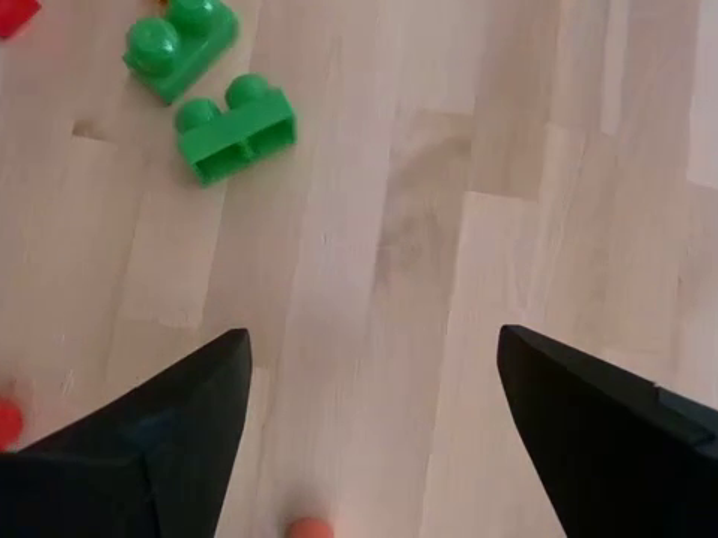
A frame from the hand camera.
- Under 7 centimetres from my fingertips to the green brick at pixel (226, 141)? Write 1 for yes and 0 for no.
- 0
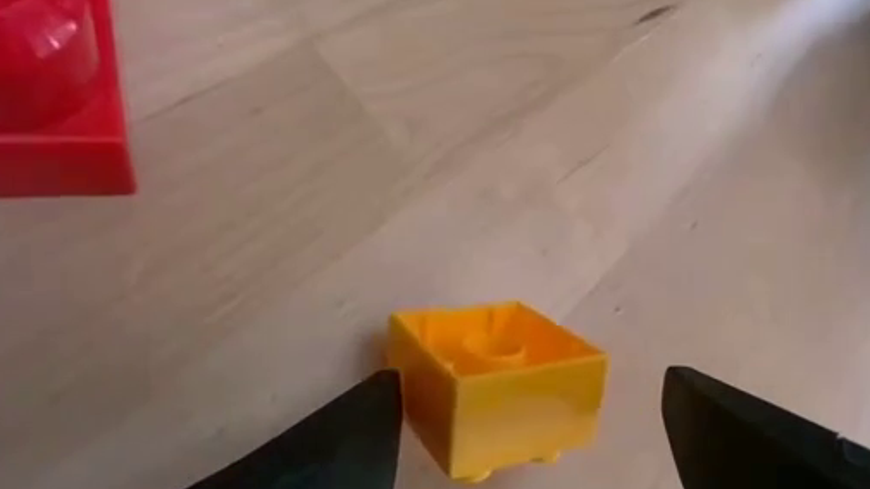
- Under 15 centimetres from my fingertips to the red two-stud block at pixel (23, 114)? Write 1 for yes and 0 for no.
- 1
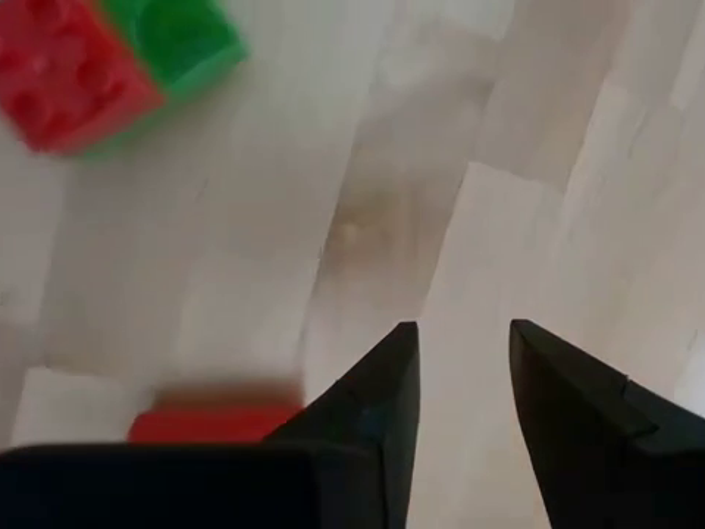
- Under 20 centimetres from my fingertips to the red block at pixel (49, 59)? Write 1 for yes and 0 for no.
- 1
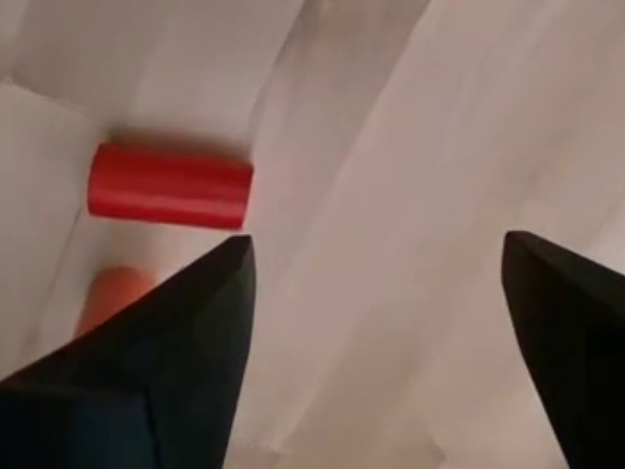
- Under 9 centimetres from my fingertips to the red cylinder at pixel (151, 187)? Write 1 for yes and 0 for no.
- 0
